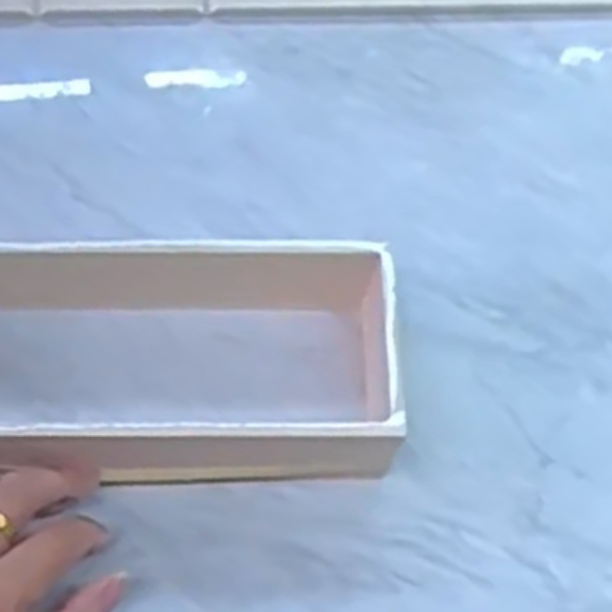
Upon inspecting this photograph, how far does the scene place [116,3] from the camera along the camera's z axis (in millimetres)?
659

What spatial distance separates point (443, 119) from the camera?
65.7cm

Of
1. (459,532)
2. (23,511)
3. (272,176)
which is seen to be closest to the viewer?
(23,511)

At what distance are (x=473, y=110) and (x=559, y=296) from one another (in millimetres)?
125

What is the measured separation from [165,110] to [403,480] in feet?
0.82

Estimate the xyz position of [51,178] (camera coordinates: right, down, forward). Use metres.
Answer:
(-0.141, -0.070, 0.606)

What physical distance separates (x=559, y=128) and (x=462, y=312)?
0.14 m

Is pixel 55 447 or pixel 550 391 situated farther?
pixel 550 391

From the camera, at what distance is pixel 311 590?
508 mm

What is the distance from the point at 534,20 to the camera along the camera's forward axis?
69.2cm

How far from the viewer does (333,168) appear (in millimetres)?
637

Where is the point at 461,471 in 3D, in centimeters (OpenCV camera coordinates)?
(7.7, 8.3, 54.8)

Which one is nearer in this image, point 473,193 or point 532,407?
point 532,407

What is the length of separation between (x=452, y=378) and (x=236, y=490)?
0.13 m

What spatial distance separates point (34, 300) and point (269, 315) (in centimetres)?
12.2

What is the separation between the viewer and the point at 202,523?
0.52m

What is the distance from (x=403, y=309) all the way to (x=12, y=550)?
0.791 ft

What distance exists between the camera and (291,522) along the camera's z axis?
0.52m

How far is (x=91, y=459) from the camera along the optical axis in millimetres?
487

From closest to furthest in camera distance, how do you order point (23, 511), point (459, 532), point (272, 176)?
point (23, 511) → point (459, 532) → point (272, 176)

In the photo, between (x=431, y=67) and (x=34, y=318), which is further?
(x=431, y=67)

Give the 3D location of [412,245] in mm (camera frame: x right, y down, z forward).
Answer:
(57, -32, 610)

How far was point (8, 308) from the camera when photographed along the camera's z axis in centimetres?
55.6
